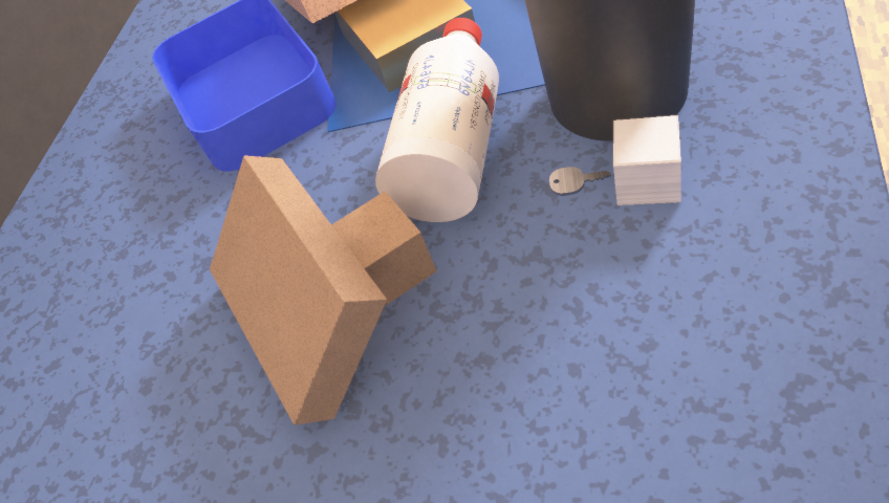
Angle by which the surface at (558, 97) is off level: 86°
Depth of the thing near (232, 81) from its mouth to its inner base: 0.043 meters
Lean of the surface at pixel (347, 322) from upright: 0°
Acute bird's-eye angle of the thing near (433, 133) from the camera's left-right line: 80°
